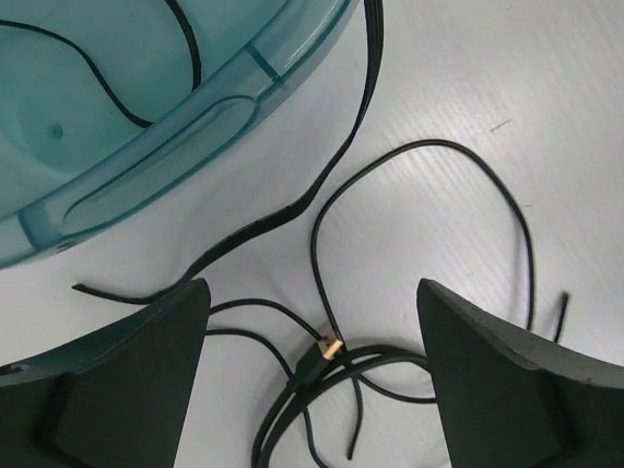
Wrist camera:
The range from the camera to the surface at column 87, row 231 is 157 millimeters.
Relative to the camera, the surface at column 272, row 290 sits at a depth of 235 millimeters.
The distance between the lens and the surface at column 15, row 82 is 228 millimeters.
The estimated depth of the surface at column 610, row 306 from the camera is 223 millimeters.
